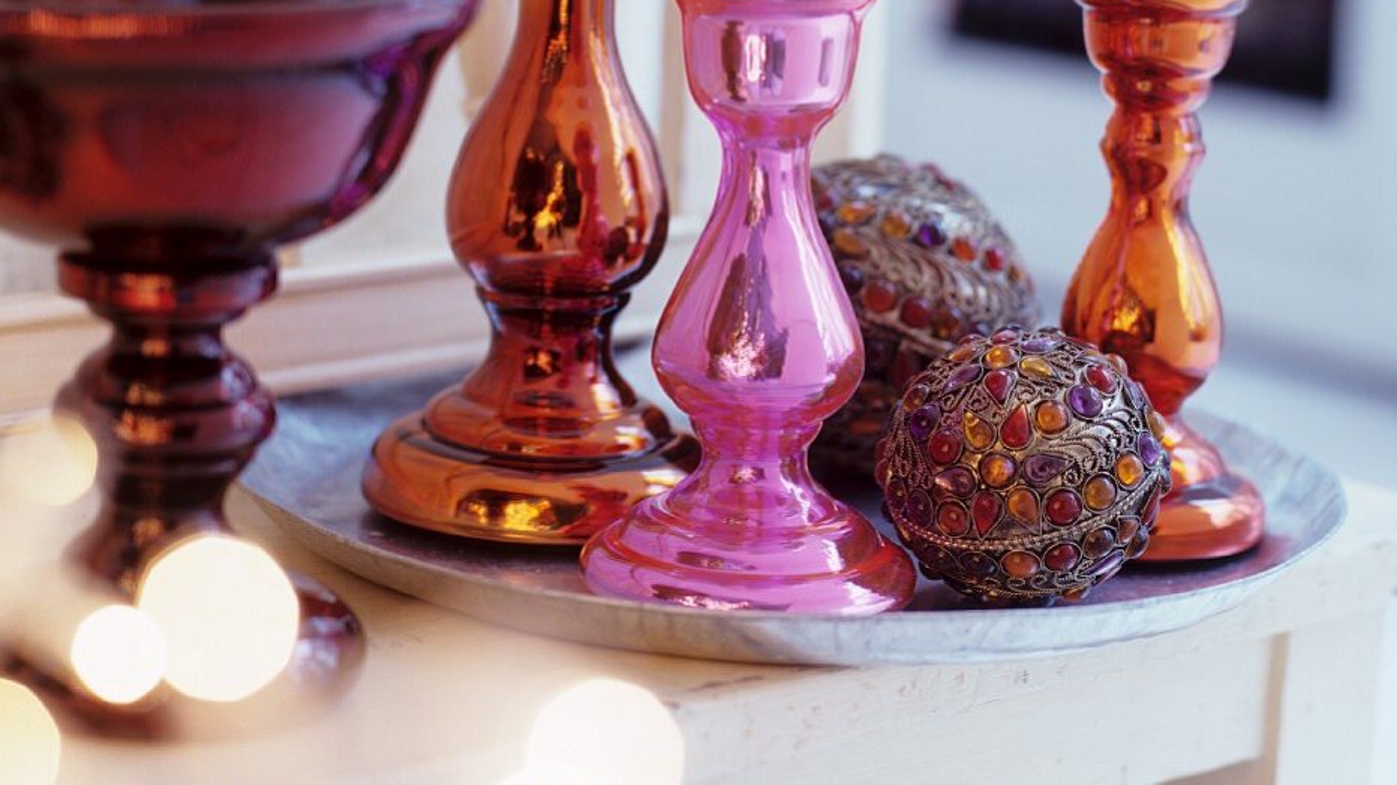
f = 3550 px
**Question:** Tell me how far into the scene the round silver tray at (901, 637) sits, measured from the camera. Round it.
**Answer:** Close to 1.01 metres.

**Question:** camera to the pink glass candlestick at (760, 297) distance pls
Round it.
**Answer:** Somewhere near 1.04 metres.

**Question:** Distance, the round silver tray at (901, 637) to the tall orange glass candlestick at (556, 141)? Round it.
**Answer:** approx 0.19 metres

